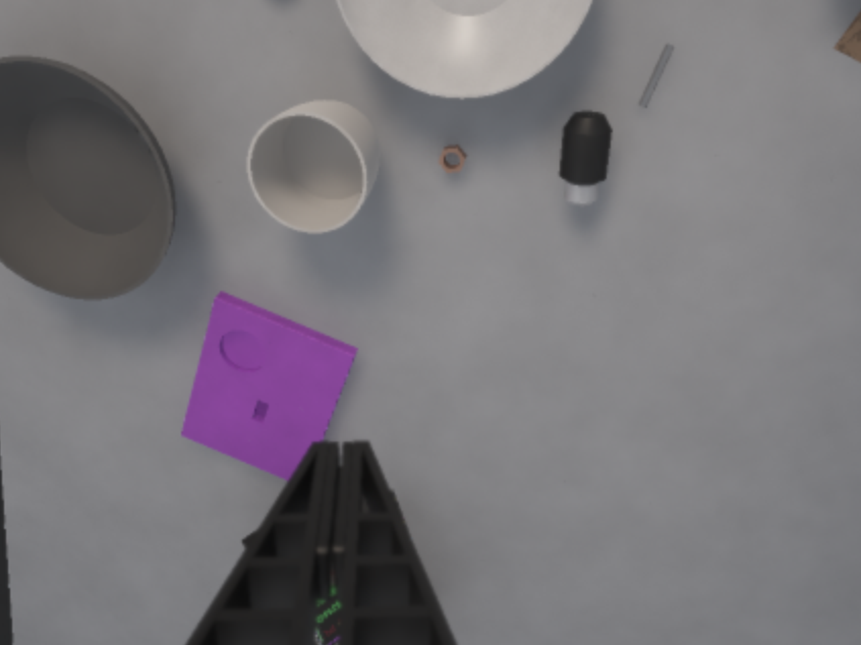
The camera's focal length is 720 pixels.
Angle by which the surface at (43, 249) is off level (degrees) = 51
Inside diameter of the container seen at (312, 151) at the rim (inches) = 2
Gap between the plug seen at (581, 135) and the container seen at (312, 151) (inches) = 4
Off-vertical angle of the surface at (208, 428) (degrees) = 90
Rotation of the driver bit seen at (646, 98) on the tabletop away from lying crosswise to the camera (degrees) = 73
